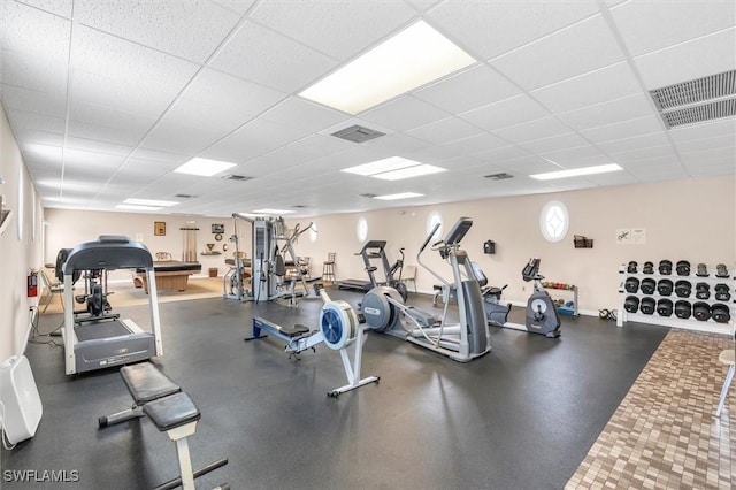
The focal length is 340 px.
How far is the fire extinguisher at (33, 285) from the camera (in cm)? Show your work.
Endpoints: (32, 270), (32, 298)
Actual size: about 36.5 cm
Apparent size = 298 - 270 = 28 px
Distance from the camera = focal length * actual size / apparent size = 340 * 36.5 / 28 = 443.2 cm
